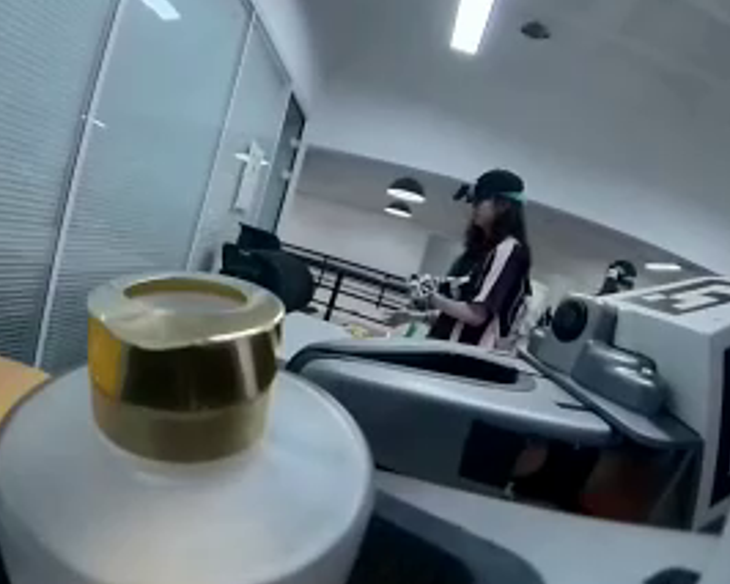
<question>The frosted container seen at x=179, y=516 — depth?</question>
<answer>Somewhere near 0.2 ft.</answer>
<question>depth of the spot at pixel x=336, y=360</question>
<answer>Its depth is about 0.5 ft.</answer>
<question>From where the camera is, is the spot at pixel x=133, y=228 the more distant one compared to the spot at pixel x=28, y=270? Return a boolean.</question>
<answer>true</answer>
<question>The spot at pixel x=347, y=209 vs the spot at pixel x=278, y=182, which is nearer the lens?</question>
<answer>The spot at pixel x=278, y=182 is closest.</answer>
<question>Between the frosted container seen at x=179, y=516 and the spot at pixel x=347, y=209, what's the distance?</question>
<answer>Estimated: 17.0 ft.</answer>
